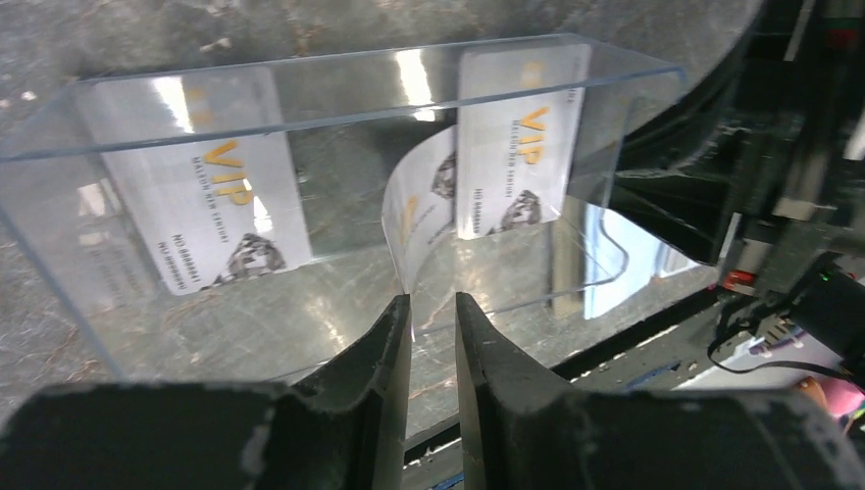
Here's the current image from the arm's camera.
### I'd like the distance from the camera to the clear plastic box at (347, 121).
Approx. 7.0 inches

